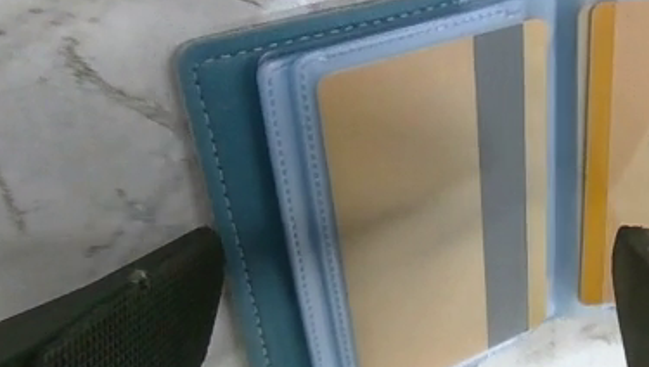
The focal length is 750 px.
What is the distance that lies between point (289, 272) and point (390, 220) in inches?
0.92

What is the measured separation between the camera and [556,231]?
0.18m

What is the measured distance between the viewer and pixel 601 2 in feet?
0.51

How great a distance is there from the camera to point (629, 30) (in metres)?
0.16

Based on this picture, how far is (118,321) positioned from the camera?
0.11 metres

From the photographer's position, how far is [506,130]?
163 millimetres

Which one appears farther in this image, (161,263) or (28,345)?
(161,263)

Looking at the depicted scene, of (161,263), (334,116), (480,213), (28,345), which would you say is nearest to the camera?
(28,345)

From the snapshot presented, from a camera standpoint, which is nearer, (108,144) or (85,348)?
(85,348)

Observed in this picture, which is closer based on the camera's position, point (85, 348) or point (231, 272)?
point (85, 348)

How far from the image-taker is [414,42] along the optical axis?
14.6 cm

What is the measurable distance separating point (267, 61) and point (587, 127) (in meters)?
0.08

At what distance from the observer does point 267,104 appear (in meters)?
0.14

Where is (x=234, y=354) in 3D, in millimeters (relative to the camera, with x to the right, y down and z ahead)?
(-19, 37, 173)

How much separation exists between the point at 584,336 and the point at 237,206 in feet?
0.42

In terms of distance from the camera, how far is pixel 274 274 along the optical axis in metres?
0.16

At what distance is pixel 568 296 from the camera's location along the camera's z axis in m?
0.20

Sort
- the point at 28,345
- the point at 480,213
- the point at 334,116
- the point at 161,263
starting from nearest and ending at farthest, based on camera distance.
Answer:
1. the point at 28,345
2. the point at 161,263
3. the point at 334,116
4. the point at 480,213

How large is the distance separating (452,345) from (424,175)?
0.05m

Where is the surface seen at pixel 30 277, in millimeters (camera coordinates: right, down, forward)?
(-52, 17, 147)

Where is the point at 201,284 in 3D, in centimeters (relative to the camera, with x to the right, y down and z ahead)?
(-2.1, 1.8, 14.0)

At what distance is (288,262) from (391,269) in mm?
24

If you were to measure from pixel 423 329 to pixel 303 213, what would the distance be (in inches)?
1.84
